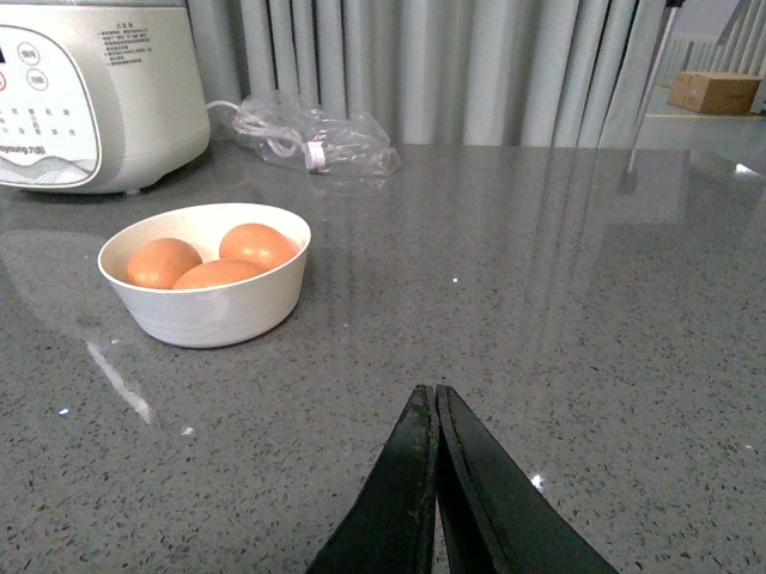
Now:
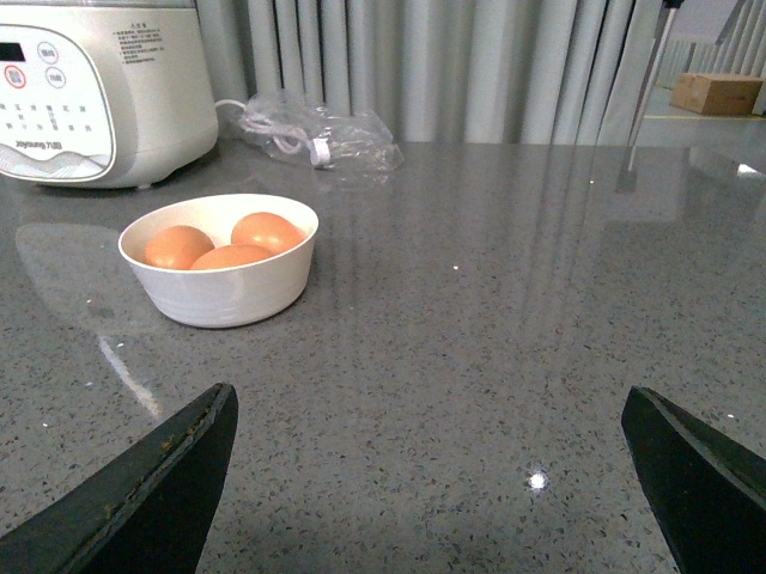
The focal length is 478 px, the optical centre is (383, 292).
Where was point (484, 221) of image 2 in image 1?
[484, 230]
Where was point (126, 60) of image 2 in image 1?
[111, 61]
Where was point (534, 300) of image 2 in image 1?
[537, 316]
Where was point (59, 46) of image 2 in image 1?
[40, 46]
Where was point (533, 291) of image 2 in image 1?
[536, 306]
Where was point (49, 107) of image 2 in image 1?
[31, 110]
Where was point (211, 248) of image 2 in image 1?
[197, 262]
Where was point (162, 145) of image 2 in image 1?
[150, 149]
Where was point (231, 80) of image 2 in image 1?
[224, 81]
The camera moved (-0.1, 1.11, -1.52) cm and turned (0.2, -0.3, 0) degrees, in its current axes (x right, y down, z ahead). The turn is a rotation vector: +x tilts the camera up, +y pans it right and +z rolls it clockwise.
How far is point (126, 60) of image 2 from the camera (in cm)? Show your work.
Same point in image 1: (111, 61)
Lens distortion: small
Corrected for the turn = (111, 61) rotated by (-0.2, 0.3, 0) degrees = (115, 64)
Disparity in x = 115 − 126 = -11 px
Pixels from centre = 115 − 383 = -268 px
Depth = (focal length × move right − pixels from centre × move ahead) ÷ disparity = (478 × (-0.1) − (-268) × (-1.52)) ÷ (-11) = (-47.8 − 407.36) ÷ (-11) = -455.16 ÷ (-11) = 41.4 cm
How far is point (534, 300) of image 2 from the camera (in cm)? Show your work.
Same point in image 1: (537, 316)
Lens distortion: small
Corrected for the turn = (537, 316) rotated by (-0.2, 0.3, 0) degrees = (540, 318)
Disparity in y = 318 − 300 = 18 px
Pixels from centre = 318 − 292 = 26 px
Depth = (focal length × move down − pixels from centre × move ahead) ÷ disparity = (478 × 1.11 − 26 × (-1.52)) ÷ 18 = (530.58 − (-39.52)) ÷ 18 = 570.1 ÷ 18 = 31.7 cm
